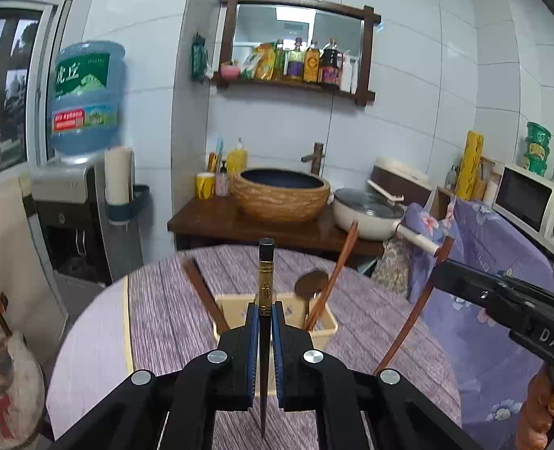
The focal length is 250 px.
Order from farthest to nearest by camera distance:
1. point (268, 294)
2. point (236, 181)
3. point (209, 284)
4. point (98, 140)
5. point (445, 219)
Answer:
point (445, 219) > point (236, 181) > point (98, 140) > point (209, 284) > point (268, 294)

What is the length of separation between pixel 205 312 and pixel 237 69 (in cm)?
99.6

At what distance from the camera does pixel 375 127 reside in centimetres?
109.9

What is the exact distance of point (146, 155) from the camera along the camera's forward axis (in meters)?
0.787

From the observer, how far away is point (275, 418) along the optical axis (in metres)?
0.273

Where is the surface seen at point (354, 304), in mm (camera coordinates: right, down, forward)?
(184, 183, 536)

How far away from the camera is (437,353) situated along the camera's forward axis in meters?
0.395

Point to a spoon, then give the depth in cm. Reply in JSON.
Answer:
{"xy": [311, 284], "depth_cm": 29.3}

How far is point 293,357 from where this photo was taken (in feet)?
0.248

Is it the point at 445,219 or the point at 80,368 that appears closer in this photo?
the point at 80,368

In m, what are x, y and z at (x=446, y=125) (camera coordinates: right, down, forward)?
(0.944, -0.575, 1.052)

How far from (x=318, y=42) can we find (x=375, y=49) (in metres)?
0.295

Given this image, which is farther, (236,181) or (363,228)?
(236,181)

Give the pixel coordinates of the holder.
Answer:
[325,326]

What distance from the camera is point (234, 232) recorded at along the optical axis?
2.697 feet

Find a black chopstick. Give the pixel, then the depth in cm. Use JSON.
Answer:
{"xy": [265, 274], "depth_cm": 10.9}

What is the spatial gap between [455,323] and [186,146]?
1311mm

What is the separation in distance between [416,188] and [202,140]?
3.277 feet

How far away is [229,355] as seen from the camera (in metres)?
0.075

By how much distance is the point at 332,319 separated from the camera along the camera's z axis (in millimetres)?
279
